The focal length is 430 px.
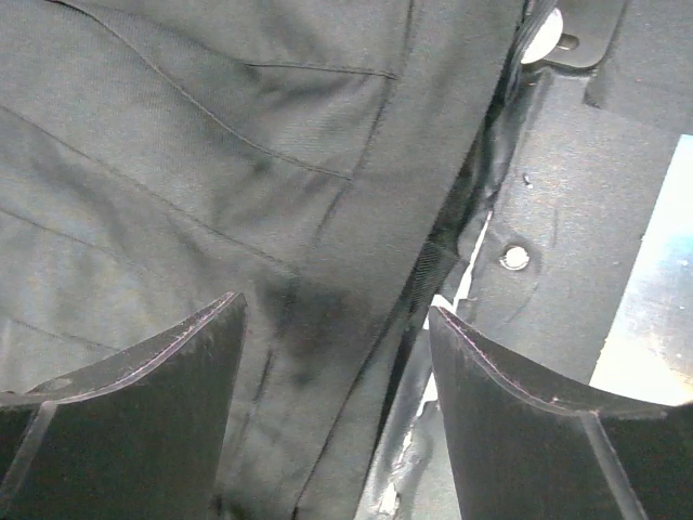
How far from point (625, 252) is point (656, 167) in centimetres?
3.8

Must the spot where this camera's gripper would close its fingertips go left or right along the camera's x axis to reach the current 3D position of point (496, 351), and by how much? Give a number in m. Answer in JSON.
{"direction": "right", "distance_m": 0.041}

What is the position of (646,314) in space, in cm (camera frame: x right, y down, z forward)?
(12.4, 2.1, 17.5)

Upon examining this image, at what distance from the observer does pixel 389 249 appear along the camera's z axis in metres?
0.151

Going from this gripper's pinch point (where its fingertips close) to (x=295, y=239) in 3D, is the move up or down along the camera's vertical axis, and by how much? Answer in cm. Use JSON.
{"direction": "up", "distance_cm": 2.8}

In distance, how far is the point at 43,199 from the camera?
18.0 centimetres

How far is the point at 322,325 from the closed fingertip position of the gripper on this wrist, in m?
0.014

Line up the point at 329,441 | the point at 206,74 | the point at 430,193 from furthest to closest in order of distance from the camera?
1. the point at 329,441
2. the point at 206,74
3. the point at 430,193

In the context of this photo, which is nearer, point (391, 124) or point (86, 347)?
point (391, 124)

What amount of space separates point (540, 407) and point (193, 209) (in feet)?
0.447

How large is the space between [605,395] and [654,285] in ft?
0.432

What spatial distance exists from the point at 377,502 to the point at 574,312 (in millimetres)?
123

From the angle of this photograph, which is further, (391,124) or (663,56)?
(663,56)

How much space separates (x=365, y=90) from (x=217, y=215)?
0.238 ft

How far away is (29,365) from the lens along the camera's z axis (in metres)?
0.190

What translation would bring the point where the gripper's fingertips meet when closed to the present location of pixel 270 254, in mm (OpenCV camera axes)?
(-23, -23, 7)

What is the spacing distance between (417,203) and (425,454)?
0.378ft

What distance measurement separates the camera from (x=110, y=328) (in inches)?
7.43

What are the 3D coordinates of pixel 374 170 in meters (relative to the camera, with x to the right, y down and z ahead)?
(0.009, -0.035, 0.155)

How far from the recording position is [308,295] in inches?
6.20

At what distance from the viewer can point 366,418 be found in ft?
0.647

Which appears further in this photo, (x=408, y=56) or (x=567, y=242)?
(x=567, y=242)

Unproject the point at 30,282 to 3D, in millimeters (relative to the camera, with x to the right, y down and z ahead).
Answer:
(-144, 8, 189)

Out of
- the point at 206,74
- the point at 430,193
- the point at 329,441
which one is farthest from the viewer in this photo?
the point at 329,441

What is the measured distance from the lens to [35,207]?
7.18 inches

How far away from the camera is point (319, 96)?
0.165m

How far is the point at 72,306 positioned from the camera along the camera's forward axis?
0.616 ft
